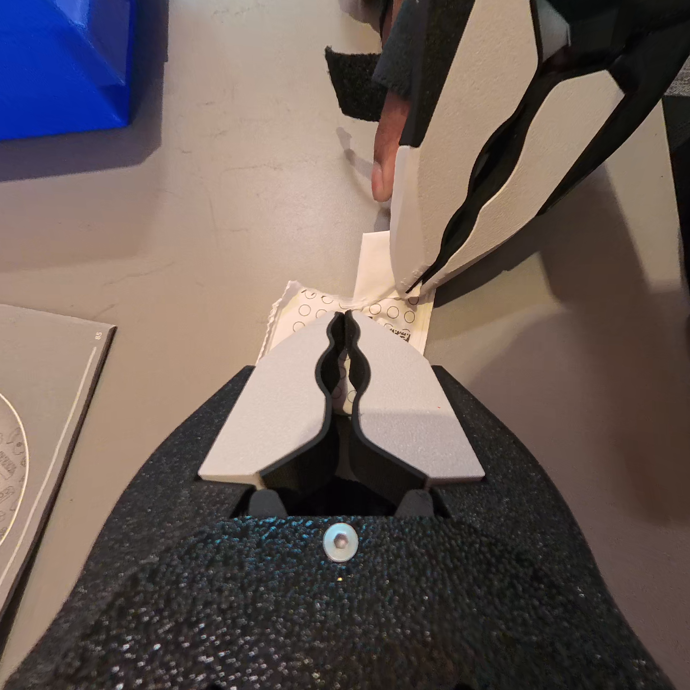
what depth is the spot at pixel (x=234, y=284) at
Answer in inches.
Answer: The camera is 6.1 inches from the spot at pixel (x=234, y=284).
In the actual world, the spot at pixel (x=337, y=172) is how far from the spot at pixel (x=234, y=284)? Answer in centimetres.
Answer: My estimate is 8.7 centimetres.
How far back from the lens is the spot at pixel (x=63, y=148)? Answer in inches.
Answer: It's roughly 7.0 inches from the lens.
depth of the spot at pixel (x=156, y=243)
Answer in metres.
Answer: Depth: 0.162 metres.
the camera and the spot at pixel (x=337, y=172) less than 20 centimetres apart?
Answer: Yes.
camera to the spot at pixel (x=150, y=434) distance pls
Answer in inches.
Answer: Close to 5.6 inches.
